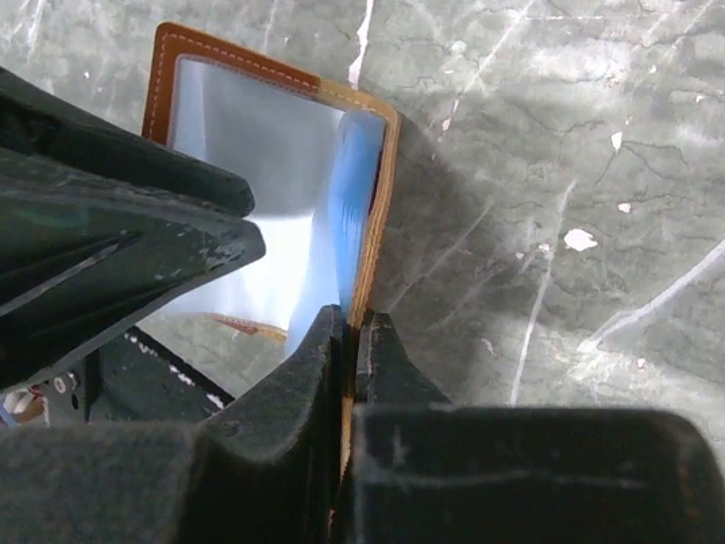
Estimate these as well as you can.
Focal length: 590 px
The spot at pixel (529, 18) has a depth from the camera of 15.2 cm.
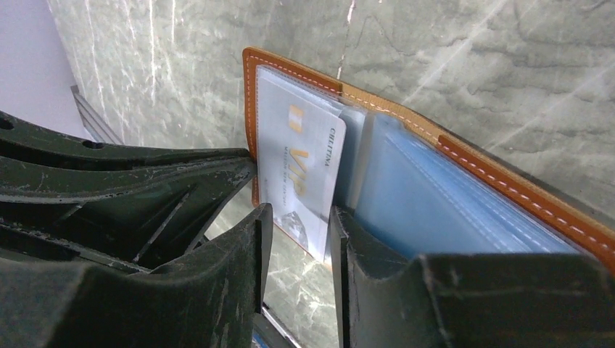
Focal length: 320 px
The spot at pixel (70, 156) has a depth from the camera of 13.8 cm.
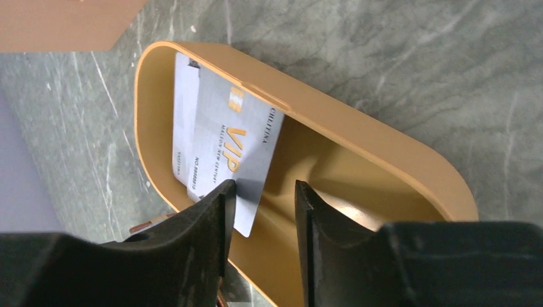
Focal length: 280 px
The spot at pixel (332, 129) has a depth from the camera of 9.7 cm.
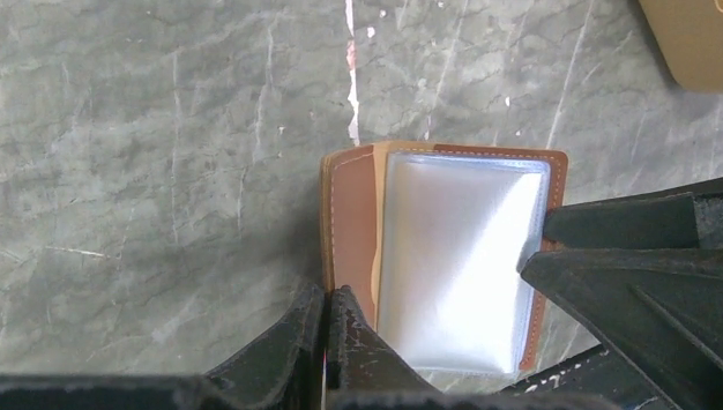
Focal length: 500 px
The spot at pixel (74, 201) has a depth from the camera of 15.5 cm.
